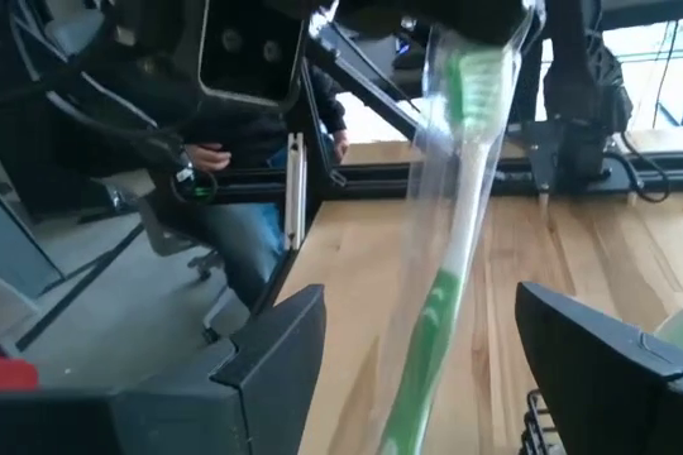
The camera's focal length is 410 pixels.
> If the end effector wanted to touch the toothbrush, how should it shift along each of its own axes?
right by 1.0 cm / up by 5.5 cm / forward by 0.5 cm
